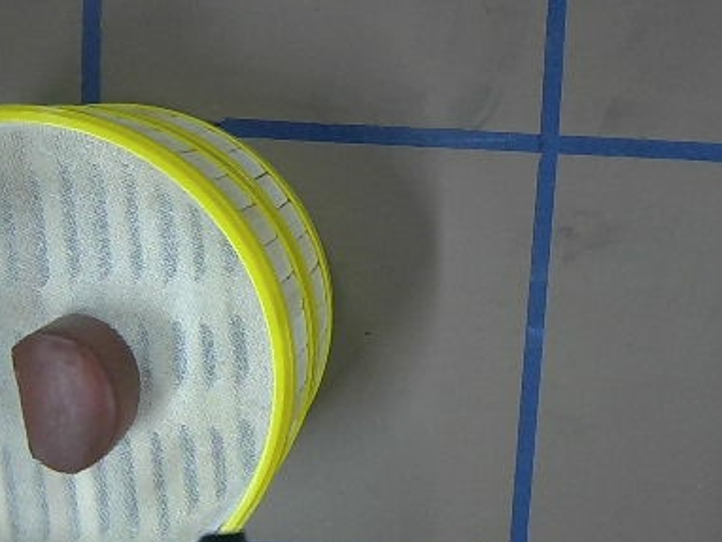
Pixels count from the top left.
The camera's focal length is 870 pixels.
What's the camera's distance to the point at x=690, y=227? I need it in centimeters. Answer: That's 45.5 centimeters.
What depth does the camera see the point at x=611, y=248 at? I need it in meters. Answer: Roughly 0.461 meters from the viewpoint.
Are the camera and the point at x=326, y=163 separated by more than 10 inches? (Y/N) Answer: Y
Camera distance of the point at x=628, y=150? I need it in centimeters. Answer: 45.0 centimeters or so.
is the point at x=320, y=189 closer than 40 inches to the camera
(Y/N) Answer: Y
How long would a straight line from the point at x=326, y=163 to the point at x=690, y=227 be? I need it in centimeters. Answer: I get 19.9 centimeters.
